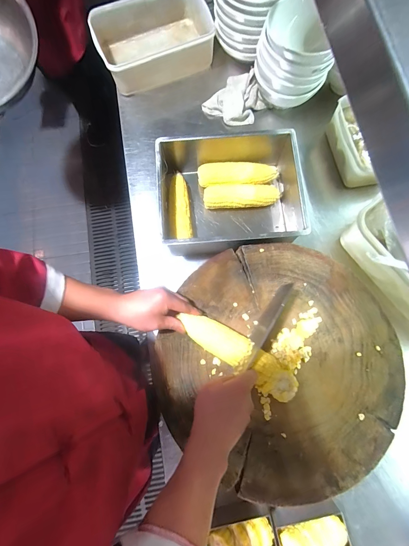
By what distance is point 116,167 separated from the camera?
5.323ft

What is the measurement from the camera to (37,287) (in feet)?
1.30

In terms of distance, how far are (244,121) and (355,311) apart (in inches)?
21.87

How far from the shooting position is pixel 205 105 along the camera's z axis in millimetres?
739

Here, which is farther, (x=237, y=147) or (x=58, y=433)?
(x=237, y=147)

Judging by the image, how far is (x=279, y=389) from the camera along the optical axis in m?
0.49

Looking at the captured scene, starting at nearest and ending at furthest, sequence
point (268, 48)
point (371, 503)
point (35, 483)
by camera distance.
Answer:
1. point (35, 483)
2. point (371, 503)
3. point (268, 48)

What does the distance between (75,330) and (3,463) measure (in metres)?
0.17

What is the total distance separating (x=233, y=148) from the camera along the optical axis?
0.63m

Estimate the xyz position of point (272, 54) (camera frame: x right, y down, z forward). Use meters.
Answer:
(0.150, -0.482, 0.601)

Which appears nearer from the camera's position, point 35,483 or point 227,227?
point 35,483

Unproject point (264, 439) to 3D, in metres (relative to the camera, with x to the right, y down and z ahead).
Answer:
(0.108, 0.299, 0.489)

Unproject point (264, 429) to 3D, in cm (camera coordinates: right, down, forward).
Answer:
(10.9, 28.3, 49.5)

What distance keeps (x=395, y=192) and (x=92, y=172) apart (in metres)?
1.78

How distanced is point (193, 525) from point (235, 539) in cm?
25.7

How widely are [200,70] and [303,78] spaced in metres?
0.30

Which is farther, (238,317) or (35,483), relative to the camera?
(238,317)

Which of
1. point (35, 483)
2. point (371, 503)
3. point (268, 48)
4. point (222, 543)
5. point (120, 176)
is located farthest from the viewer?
point (120, 176)

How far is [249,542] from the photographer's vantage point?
482 mm

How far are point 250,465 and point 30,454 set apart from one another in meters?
0.39

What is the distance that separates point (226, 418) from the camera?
0.38 m

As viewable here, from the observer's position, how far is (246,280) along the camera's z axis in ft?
1.83

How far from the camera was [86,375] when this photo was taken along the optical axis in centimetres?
32.6
